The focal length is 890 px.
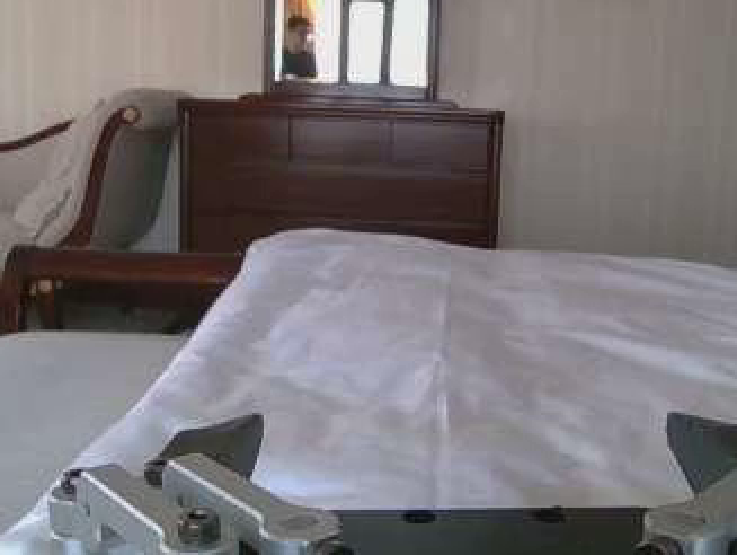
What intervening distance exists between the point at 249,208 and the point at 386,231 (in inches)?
19.30

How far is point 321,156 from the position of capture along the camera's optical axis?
3.112 m

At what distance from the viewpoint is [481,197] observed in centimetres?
311.5

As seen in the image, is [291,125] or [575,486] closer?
[575,486]

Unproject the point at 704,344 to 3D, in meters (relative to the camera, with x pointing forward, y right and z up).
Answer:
(1.046, 0.402, -0.080)

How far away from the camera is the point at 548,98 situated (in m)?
3.495

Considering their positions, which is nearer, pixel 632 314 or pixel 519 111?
pixel 632 314

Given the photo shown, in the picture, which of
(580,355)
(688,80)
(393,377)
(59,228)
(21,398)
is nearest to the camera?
(393,377)

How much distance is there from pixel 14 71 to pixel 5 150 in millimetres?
322

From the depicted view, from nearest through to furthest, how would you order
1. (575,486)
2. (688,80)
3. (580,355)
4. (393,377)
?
(575,486)
(393,377)
(580,355)
(688,80)

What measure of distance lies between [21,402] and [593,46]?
2.785m

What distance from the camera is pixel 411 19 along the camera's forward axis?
3.422 meters

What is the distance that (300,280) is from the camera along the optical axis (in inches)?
53.29

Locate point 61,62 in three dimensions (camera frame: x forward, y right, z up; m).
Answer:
(3.560, -1.217, 0.859)

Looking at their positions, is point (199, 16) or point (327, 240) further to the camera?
point (199, 16)

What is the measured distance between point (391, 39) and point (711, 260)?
62.28 inches

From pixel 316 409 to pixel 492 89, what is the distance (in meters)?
2.875

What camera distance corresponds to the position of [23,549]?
22.05 inches

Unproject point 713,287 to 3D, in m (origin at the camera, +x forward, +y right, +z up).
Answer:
(1.391, 0.551, -0.016)

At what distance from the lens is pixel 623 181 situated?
3541 millimetres

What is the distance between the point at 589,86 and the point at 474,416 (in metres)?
2.944

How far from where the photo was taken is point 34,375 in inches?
55.42

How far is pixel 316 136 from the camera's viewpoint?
3.101 m
